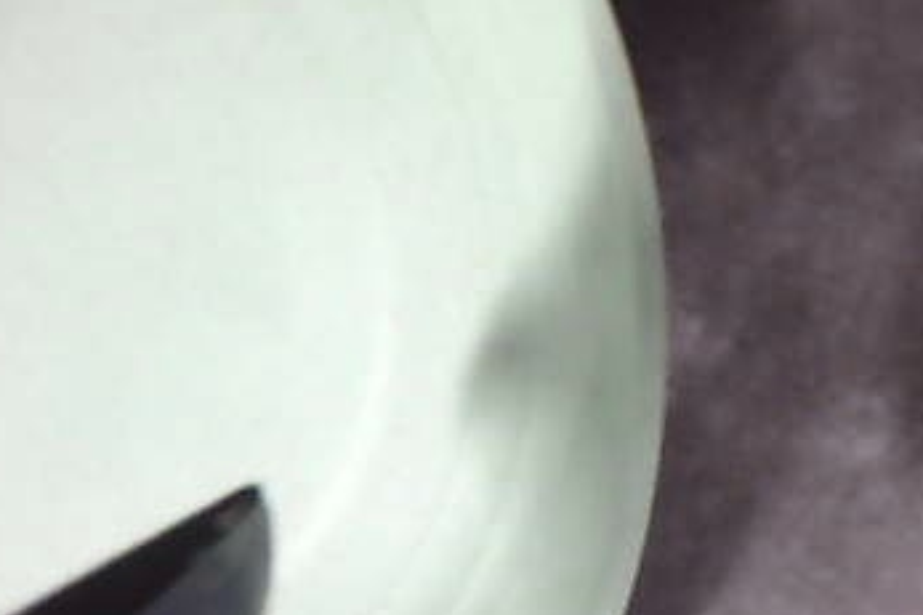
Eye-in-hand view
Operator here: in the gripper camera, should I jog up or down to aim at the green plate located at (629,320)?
up
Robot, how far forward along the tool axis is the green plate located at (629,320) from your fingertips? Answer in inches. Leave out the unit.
0.5
